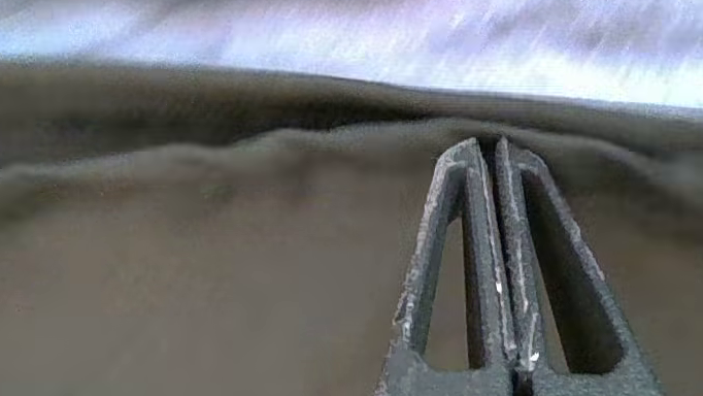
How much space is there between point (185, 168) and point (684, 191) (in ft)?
0.44

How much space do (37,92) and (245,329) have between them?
10.1cm

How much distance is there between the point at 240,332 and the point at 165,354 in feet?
0.07

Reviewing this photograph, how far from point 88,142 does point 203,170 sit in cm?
4.3

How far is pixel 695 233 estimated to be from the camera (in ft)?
0.49

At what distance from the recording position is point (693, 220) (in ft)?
0.49

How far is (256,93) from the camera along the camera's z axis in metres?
0.19

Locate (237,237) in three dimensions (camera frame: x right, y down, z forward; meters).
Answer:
(-0.030, 0.010, 0.186)

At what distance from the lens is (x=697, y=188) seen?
14.9 centimetres

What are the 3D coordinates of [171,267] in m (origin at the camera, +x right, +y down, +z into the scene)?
(-0.049, 0.019, 0.192)

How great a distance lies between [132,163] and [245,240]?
43mm

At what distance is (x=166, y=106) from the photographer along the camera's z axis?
0.20m

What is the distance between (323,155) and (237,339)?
53 mm

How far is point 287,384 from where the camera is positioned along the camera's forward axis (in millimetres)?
174

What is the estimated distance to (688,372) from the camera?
0.476 ft

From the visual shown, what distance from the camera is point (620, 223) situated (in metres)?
0.15

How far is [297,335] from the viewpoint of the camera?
175 millimetres

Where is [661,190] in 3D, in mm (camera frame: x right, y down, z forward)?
(74, -2, 152)
